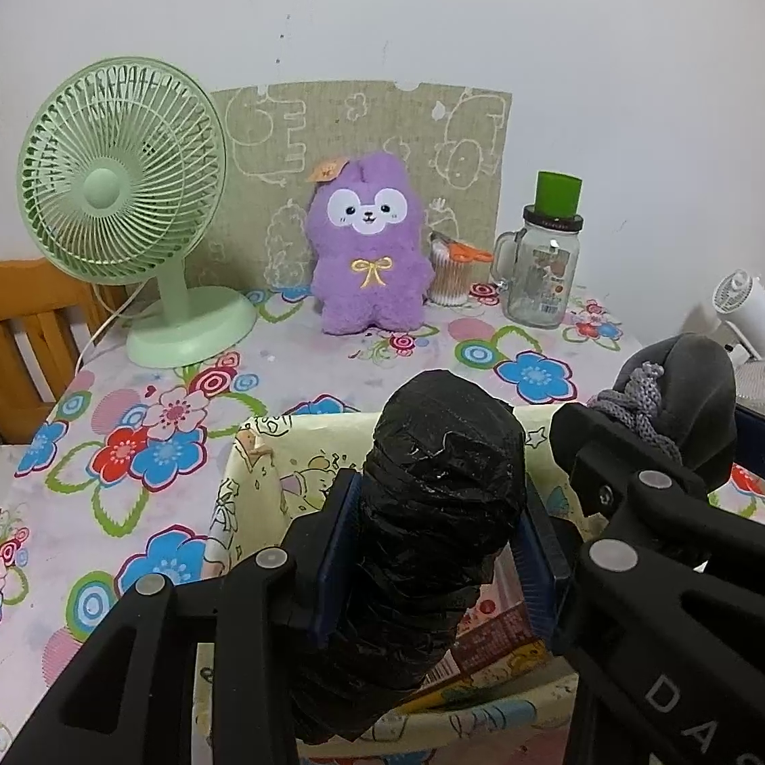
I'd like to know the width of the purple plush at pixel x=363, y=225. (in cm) The purple plush at pixel x=363, y=225 measures 12.2 centimetres across.
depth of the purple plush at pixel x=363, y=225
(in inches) The range from the camera to the purple plush at pixel x=363, y=225 is 17.2 inches.
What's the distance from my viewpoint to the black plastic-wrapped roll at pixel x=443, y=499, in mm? The black plastic-wrapped roll at pixel x=443, y=499 sits 92 millimetres from the camera.
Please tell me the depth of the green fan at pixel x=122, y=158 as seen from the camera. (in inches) The range from the camera to the green fan at pixel x=122, y=158 is 9.2 inches.
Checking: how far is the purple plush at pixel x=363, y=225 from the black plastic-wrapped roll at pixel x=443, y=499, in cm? As the crow flies, the purple plush at pixel x=363, y=225 to the black plastic-wrapped roll at pixel x=443, y=499 is 40.3 centimetres.
